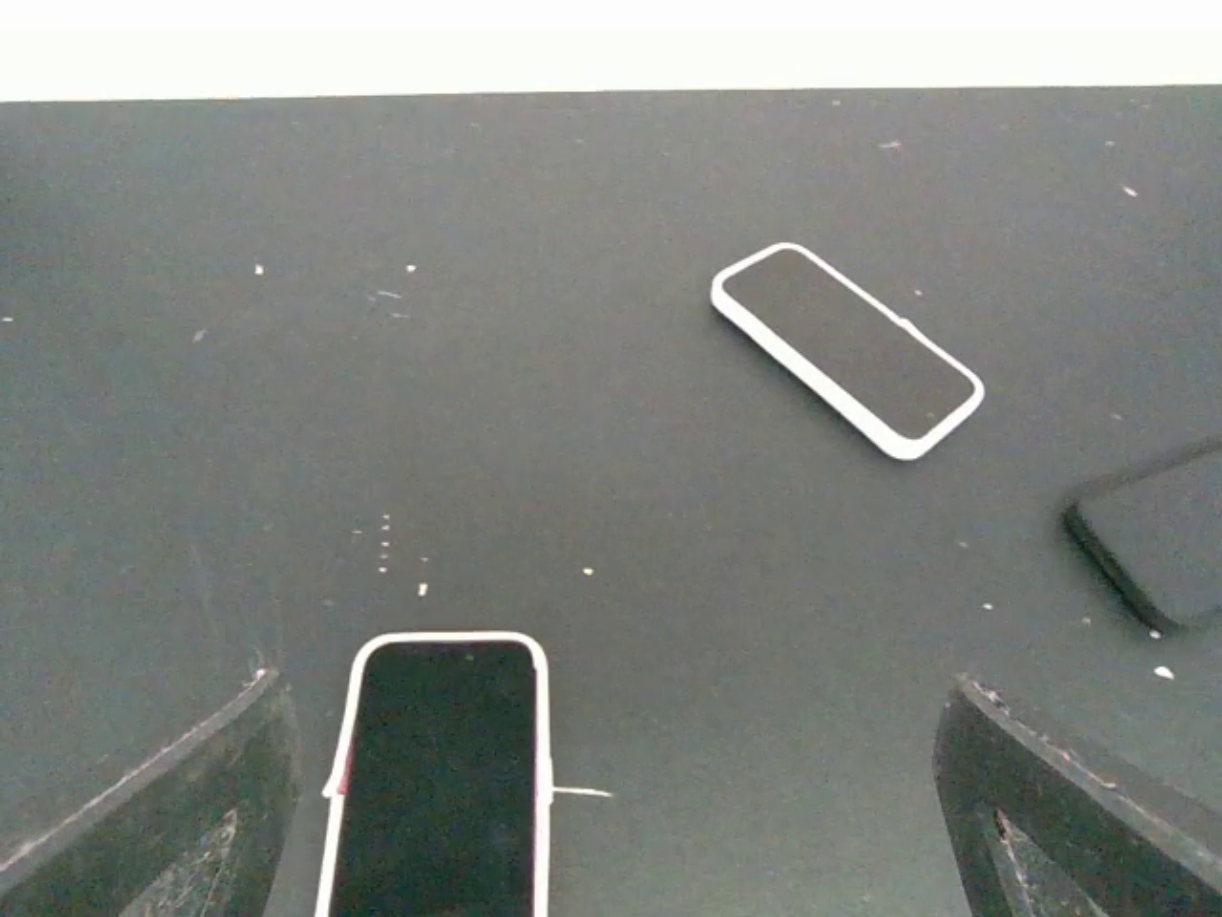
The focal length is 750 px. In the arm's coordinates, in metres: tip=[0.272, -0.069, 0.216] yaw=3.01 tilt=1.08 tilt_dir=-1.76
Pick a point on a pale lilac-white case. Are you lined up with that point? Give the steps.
Pale lilac-white case: at (846, 346)
Where the gripper would land, going straight down: (559, 902)
Gap right in the picture ~ 0.147 m
Gap up in the picture ~ 0.273 m
Picture right, in the arm's axes = (cos(yaw), sin(yaw)) = (cos(3.01), sin(3.01)) = (-0.991, 0.131)
Picture up, in the arm's axes = (-sin(yaw), cos(yaw)) = (-0.131, -0.991)
Move = gap right * picture right + gap up * picture up = 0.147 * (-0.991, 0.131) + 0.273 * (-0.131, -0.991) = (-0.181, -0.251) m
Goal = tip + move = (0.272, -0.069) + (-0.181, -0.251) = (0.091, -0.320) m
Distance to move = sqrt((-0.181)**2 + (-0.251)**2) = 0.309 m
Lined up (within 0.02 m)? 0.309 >= 0.02, so no
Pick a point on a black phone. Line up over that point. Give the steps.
Black phone: at (1165, 535)
Where the gripper would land, going straight down: (559, 902)
Gap right in the picture ~ 0.288 m
Gap up in the picture ~ 0.159 m
Picture right, in the arm's axes = (cos(yaw), sin(yaw)) = (cos(3.01), sin(3.01)) = (-0.991, 0.131)
Picture up, in the arm's axes = (-sin(yaw), cos(yaw)) = (-0.131, -0.991)
Move = gap right * picture right + gap up * picture up = 0.288 * (-0.991, 0.131) + 0.159 * (-0.131, -0.991) = (-0.306, -0.120) m
Goal = tip + move = (0.272, -0.069) + (-0.306, -0.120) = (-0.034, -0.189) m
Distance to move = sqrt((-0.306)**2 + (-0.120)**2) = 0.329 m
Lined up before moving (within 0.02 m)? 0.329 >= 0.02, so no
